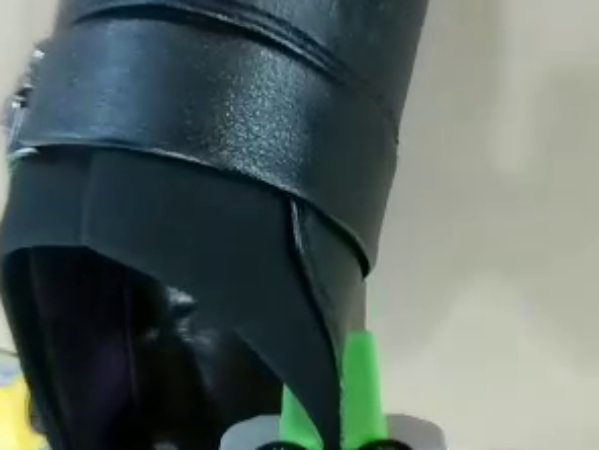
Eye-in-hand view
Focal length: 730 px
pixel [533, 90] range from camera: 21 cm
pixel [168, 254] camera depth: 11 cm
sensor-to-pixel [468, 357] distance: 26 cm
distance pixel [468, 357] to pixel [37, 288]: 17 cm
